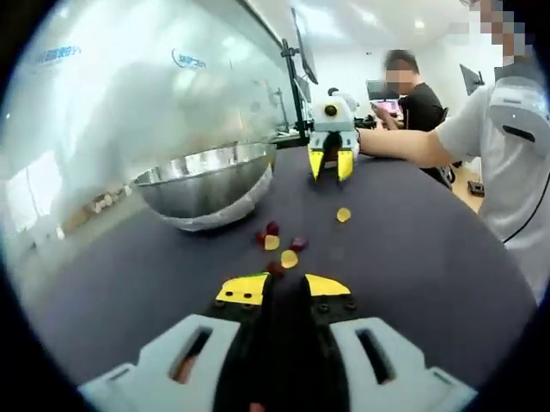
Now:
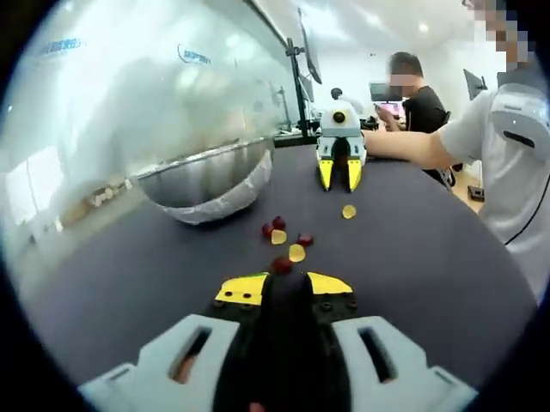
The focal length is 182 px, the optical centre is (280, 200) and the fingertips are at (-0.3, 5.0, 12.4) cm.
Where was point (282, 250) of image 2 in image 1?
[275, 256]
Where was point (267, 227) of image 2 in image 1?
[261, 233]
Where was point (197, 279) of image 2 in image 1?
[195, 283]
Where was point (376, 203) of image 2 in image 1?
[373, 205]
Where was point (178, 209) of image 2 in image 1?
[177, 219]
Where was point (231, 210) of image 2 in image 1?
[228, 221]
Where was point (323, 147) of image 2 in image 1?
[315, 140]
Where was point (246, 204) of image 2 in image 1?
[243, 215]
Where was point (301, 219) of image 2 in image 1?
[295, 223]
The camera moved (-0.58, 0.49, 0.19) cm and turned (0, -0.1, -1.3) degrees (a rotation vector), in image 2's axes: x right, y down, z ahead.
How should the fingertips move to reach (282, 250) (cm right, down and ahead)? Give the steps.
Match in image 1: (275, 256)
Lens distortion: small
Without the rotation = (275, 256) rotated by (0, 0.1, 1.3) degrees = (274, 256)
Disparity in x = 274 - 282 = -8 px, too small to triangulate
Estimated depth ≈ 16.8 cm
Right of the camera ≈ 0.2 cm
Down from the camera ≈ 4.8 cm
From the fingertips = (right, down, depth) - fingertips = (0.2, 4.8, 16.8) - (-0.3, 5.0, 12.4) = (0.5, -0.2, 4.4) cm
Between the fingers? no
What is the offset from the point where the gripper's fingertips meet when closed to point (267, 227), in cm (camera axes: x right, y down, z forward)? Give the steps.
Match in image 1: (261, 233)
Lens distortion: small
Without the rotation = (261, 233) rotated by (0, 0.1, 1.3) degrees = (261, 233)
Disparity in x = 261 - 267 = -6 px, too small to triangulate
Estimated depth ≈ 19.1 cm
Right of the camera = (x - centre x) × depth / focal length = (267 - 280) × 19.1 / 182 = -1.4 cm
Down from the camera = (y - centre y) × depth / focal length = (227 - 200) × 19.1 / 182 = 2.8 cm
From the fingertips = (right, down, depth) - fingertips = (-1.4, 2.8, 19.1) - (-0.3, 5.0, 12.4) = (-1.1, -2.2, 6.7) cm
Between the fingers? no
